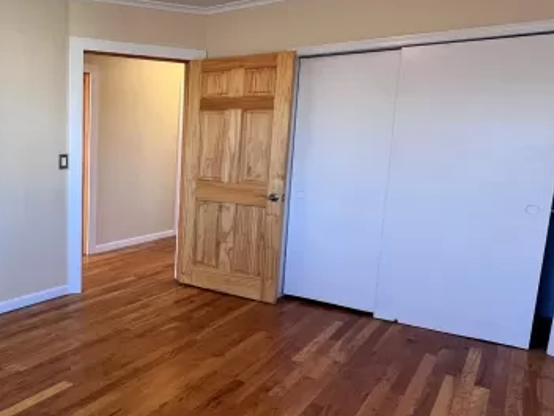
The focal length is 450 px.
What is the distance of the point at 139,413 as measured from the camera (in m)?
2.03

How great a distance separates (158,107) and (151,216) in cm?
142

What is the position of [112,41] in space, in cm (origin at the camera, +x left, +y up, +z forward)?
(135, 135, 335)

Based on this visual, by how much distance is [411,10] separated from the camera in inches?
128

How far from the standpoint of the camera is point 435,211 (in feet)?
11.2

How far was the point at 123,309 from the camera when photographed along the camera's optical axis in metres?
3.26

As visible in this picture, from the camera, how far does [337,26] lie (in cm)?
344

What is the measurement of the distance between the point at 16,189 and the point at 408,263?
2916mm

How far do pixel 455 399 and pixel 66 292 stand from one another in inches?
109

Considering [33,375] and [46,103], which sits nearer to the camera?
[33,375]

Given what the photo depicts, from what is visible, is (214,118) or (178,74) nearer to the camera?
(214,118)

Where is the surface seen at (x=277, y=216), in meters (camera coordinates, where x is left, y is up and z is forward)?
(0.05, -0.06, 3.63)

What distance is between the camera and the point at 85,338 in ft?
8.89

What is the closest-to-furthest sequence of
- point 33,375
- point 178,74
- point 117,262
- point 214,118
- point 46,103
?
point 33,375 < point 46,103 < point 214,118 < point 117,262 < point 178,74

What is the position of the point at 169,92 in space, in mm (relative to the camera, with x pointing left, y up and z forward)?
(1467, 1530, 5646)

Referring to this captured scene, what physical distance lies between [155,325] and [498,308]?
2285 mm

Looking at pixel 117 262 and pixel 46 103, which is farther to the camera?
pixel 117 262

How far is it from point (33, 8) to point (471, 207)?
3.33 meters

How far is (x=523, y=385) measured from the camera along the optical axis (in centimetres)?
284

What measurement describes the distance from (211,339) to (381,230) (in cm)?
152

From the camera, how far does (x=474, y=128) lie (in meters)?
3.26

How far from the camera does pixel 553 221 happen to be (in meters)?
3.73

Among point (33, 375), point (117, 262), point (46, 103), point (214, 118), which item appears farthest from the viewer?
point (117, 262)
